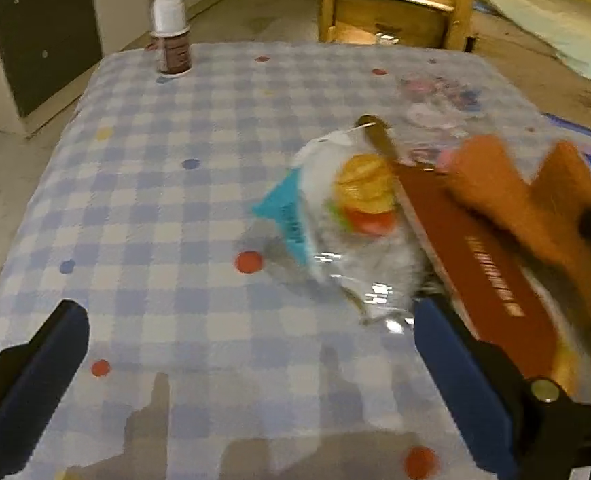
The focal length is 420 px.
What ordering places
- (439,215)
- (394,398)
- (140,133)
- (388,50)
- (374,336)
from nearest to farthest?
1. (394,398)
2. (374,336)
3. (439,215)
4. (140,133)
5. (388,50)

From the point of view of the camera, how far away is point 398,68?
15.25 inches

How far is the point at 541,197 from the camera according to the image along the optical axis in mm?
218

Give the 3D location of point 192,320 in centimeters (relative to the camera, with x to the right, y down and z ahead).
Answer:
(-4.7, 3.8, 18.8)

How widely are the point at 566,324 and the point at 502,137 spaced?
7.10 inches

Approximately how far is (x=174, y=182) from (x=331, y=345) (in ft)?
0.45

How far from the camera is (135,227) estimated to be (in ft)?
0.73

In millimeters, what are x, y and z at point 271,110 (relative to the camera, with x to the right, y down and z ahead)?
(-18, -100, 312)

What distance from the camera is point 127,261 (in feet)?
0.68

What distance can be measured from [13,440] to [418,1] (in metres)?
1.39

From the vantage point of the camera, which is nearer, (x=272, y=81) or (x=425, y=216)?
(x=425, y=216)

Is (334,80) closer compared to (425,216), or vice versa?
(425,216)

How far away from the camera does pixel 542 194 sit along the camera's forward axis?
217mm

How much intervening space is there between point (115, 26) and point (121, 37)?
57 millimetres

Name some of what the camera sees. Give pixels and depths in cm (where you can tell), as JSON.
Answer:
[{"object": "tablecloth", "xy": [185, 168], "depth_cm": 25.9}, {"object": "small brown-and-white bottle", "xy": [169, 26], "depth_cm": 31.0}, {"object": "clear plastic snack wrapper", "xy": [341, 223]}, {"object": "crumpled printed wrapper", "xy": [439, 97], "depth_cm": 34.8}]

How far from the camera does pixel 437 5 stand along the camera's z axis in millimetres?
1115

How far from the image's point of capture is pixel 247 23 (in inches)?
60.57

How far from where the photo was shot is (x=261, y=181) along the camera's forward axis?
0.26 meters
